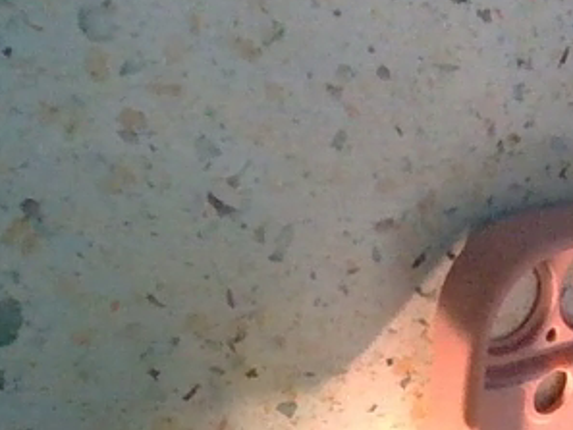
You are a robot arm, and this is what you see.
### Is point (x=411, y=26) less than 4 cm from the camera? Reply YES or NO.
NO

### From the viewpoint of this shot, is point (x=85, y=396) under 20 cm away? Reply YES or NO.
YES

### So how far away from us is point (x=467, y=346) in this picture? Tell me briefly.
Approximately 9.9 cm.

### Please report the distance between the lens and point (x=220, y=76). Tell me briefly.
Estimated at 8.5 cm.

